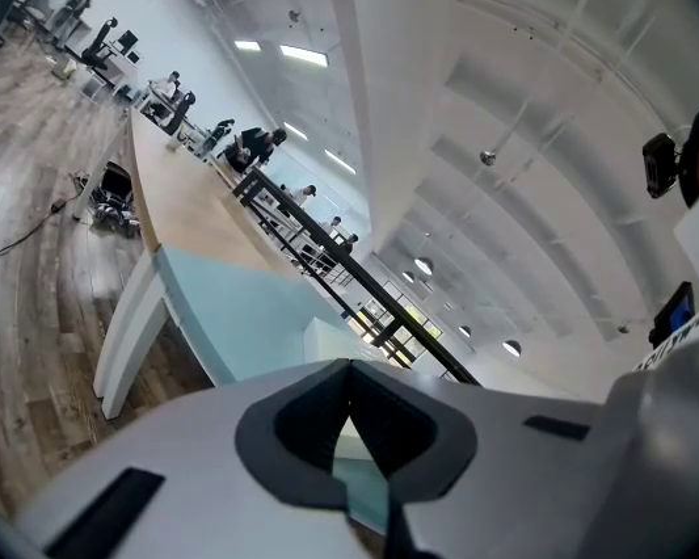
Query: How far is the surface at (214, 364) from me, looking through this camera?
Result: about 0.24 metres
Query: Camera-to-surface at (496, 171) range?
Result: about 2.30 metres
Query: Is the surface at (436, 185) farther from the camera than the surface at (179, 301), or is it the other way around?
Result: the surface at (436, 185)
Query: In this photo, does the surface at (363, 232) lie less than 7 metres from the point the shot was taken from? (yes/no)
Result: yes
